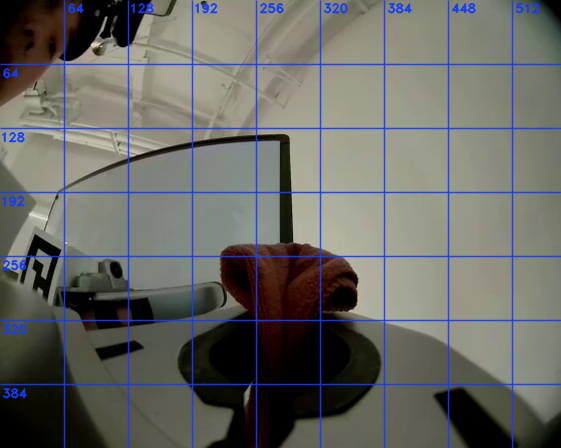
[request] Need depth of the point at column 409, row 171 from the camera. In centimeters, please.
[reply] 39.3 centimetres.
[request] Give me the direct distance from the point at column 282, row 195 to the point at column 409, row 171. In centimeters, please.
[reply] 45.1 centimetres.
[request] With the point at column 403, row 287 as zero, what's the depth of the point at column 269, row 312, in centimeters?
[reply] -27.7 centimetres.
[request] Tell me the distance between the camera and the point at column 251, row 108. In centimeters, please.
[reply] 168.9 centimetres.
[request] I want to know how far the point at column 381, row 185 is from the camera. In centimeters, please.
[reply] 46.8 centimetres.
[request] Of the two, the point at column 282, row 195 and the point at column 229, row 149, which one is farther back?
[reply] The point at column 229, row 149.
